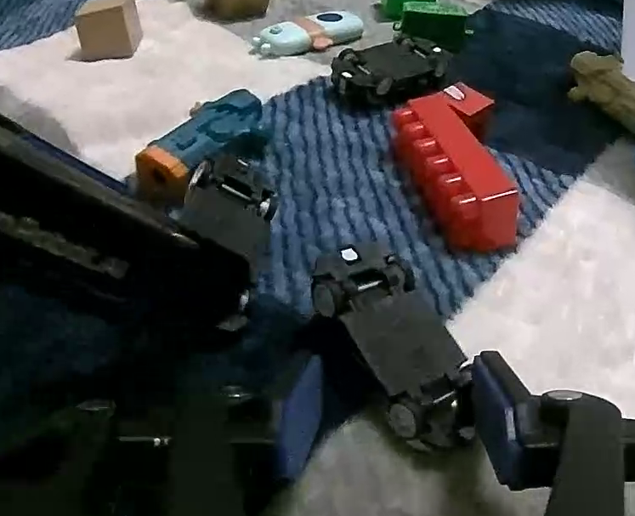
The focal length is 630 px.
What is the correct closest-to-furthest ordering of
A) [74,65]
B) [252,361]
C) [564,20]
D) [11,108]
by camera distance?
[252,361], [11,108], [74,65], [564,20]

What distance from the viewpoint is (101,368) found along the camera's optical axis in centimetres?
18.1

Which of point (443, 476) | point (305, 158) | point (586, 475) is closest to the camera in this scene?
point (586, 475)

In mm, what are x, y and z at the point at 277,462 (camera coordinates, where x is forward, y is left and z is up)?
(89, 6, -30)

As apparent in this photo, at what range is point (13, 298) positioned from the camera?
0.645 feet

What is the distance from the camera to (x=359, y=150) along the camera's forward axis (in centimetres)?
26.2

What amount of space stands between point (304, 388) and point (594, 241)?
15.3cm

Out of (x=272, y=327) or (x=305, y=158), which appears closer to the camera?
(x=272, y=327)

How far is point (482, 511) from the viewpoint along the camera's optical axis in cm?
14.7

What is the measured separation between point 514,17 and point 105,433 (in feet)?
1.230

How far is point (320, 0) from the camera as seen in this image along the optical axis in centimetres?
38.6

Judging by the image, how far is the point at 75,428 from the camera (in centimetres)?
8.5

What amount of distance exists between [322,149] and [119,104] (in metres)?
0.103

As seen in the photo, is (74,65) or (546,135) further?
(74,65)

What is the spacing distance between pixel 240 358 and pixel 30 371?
0.066 metres

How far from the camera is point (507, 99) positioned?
301 mm

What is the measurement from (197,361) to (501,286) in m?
0.101

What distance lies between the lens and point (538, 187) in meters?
0.248

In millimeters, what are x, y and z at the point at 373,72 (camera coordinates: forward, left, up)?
(283, -25, 85)

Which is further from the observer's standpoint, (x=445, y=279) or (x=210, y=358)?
(x=445, y=279)

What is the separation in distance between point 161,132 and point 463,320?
0.155 m

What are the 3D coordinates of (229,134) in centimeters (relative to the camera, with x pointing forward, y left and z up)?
(24.3, 3.5, 4.7)

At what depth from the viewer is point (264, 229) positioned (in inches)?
7.83
